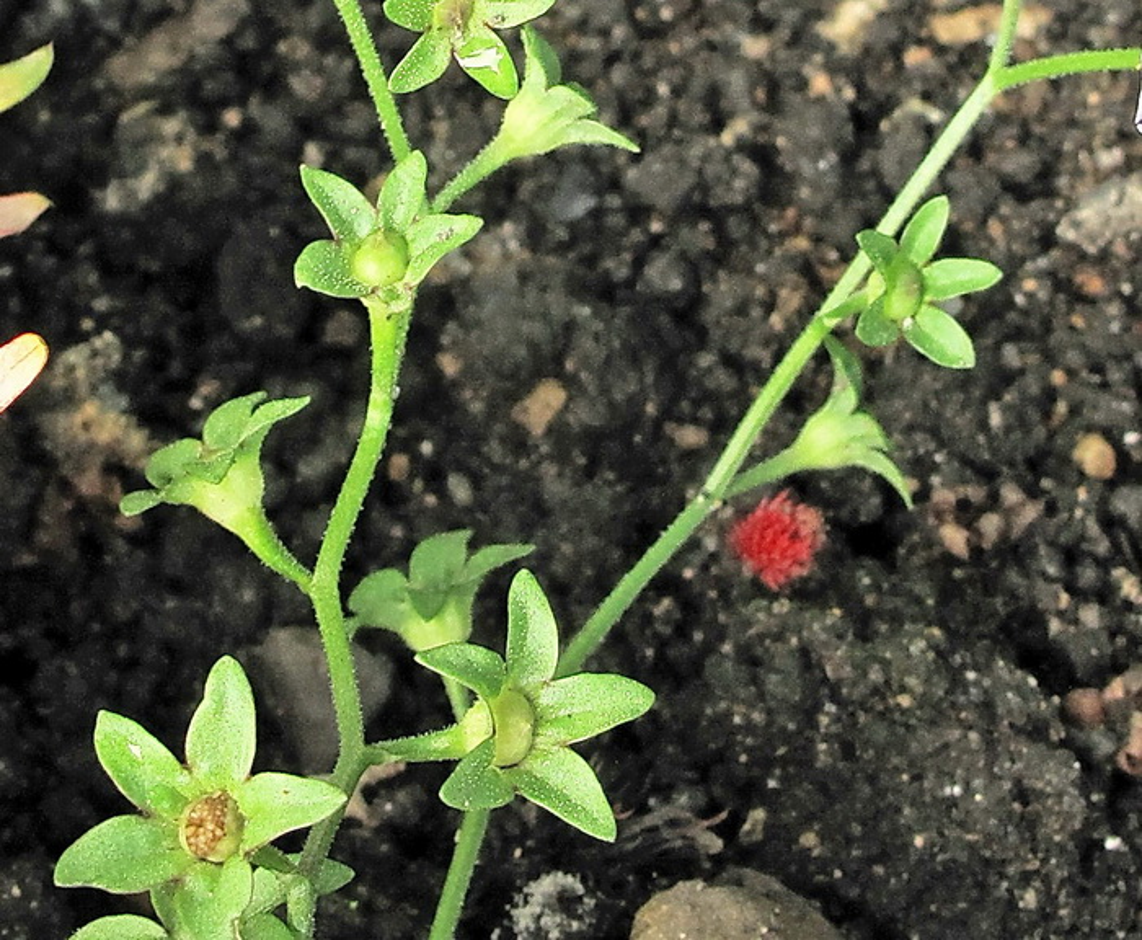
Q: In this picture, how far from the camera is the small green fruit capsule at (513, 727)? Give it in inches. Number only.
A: 3.8
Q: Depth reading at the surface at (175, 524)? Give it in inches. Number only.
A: 4.9
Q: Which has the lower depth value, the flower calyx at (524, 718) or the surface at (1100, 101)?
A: flower calyx at (524, 718)
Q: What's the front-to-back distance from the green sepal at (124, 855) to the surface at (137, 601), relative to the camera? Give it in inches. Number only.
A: 1.2
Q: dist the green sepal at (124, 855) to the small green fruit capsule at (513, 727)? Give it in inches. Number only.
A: 0.7
